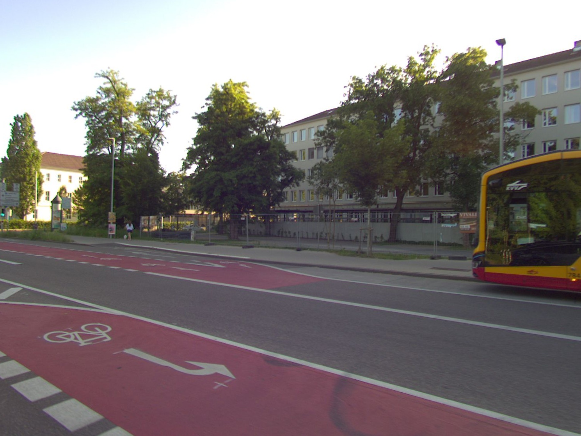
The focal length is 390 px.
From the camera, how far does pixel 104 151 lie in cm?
4404

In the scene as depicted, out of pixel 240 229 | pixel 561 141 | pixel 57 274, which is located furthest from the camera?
pixel 561 141

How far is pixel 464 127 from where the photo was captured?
33.7m

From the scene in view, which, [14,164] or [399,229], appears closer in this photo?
[399,229]

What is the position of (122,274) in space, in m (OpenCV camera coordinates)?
(-4.85, 1.57, 10.86)

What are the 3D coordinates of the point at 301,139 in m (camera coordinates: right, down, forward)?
(1.63, -12.47, 63.59)

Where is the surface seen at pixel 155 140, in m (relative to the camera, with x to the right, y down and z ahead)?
(-16.99, -9.44, 47.58)

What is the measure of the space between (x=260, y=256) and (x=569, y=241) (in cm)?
1263

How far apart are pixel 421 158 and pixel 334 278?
33.2 m

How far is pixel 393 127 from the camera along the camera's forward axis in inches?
690

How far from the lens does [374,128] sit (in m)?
17.5

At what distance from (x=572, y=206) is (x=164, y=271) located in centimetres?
1056

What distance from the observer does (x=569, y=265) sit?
885 cm

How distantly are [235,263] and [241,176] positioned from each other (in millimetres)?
18297

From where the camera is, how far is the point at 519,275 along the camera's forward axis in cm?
934

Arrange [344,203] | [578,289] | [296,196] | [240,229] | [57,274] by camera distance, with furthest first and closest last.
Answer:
[296,196]
[344,203]
[240,229]
[57,274]
[578,289]

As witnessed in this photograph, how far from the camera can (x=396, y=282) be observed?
11.4 metres

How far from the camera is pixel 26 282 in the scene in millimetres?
8599

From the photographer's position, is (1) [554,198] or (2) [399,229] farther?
(2) [399,229]

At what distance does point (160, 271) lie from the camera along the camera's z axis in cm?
1200

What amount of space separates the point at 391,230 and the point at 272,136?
68.9 feet

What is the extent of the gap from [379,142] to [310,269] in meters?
6.54

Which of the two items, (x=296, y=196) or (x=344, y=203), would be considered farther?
(x=296, y=196)
